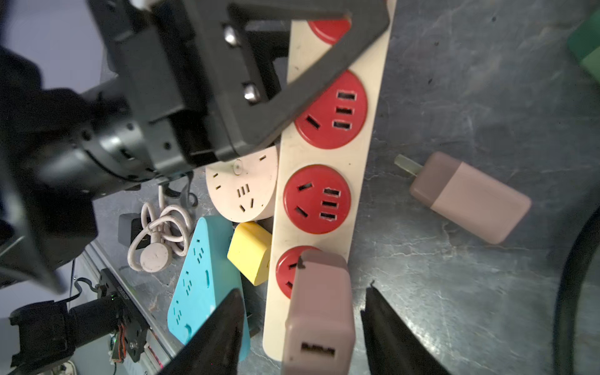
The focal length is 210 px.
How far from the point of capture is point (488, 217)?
101 millimetres

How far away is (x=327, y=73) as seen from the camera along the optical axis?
0.291ft

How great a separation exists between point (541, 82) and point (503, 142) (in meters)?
0.035

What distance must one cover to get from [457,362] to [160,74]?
0.220m

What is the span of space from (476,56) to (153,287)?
18.92 inches

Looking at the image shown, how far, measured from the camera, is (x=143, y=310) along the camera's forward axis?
0.367 m

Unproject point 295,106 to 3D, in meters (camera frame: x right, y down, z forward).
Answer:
(-0.002, -0.030, 0.089)

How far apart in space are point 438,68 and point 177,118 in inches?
6.53

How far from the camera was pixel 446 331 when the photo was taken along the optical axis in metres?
0.142

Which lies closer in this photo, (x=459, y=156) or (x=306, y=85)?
(x=306, y=85)

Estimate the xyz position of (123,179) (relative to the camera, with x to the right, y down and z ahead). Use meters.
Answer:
(-0.100, -0.001, 0.118)

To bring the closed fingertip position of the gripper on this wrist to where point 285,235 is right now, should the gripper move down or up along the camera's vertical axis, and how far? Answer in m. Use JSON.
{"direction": "up", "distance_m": 0.023}

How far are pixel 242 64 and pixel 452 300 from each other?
180 mm

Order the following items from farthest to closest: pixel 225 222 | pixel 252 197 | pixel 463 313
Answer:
pixel 225 222
pixel 252 197
pixel 463 313

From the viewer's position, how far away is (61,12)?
43.8 centimetres

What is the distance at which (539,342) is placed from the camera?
119 millimetres

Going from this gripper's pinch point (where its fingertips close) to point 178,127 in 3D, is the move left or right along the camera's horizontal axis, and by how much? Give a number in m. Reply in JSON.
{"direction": "left", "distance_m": 0.046}

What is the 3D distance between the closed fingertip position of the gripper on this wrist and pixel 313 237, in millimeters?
30

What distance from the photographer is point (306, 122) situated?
0.101 metres

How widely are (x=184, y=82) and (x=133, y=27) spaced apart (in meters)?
0.021

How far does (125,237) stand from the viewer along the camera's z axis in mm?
344

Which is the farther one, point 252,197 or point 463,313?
point 252,197

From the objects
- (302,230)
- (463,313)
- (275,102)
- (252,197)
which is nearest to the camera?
(275,102)

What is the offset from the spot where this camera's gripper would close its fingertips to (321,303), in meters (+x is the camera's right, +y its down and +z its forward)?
(0.007, -0.008, -0.015)

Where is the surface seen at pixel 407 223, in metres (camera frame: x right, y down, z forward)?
(0.078, 0.028, 0.155)

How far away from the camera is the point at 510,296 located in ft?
0.414

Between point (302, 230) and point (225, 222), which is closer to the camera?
point (302, 230)
